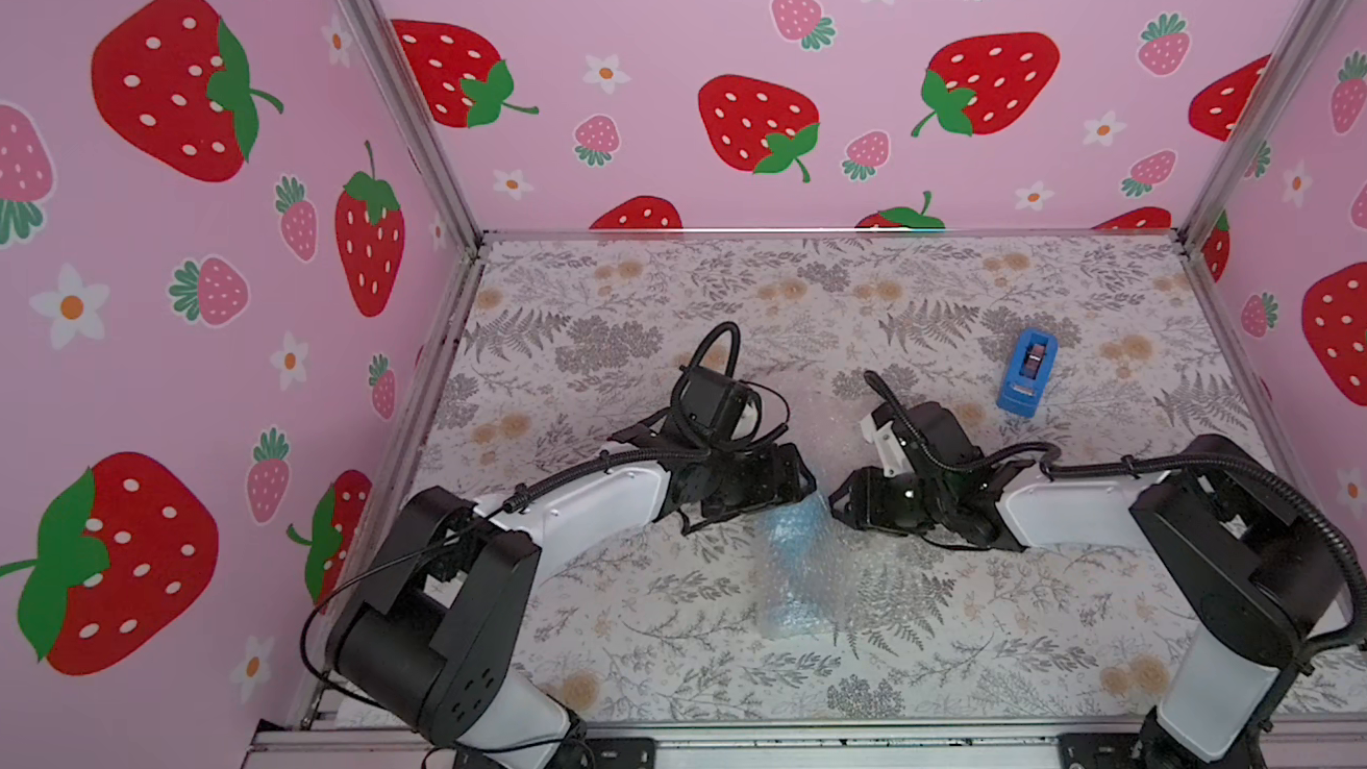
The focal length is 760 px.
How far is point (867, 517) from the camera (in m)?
0.814
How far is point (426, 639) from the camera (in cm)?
45.7
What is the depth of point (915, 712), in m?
0.797
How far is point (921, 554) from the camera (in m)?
0.904
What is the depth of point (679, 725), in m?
0.797
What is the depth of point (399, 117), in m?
1.055
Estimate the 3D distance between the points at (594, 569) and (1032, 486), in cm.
52.0
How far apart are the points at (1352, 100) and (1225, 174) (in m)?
0.241
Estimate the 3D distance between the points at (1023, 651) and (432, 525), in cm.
64.7
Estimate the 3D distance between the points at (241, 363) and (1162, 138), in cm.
123.0
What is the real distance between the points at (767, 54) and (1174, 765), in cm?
90.1
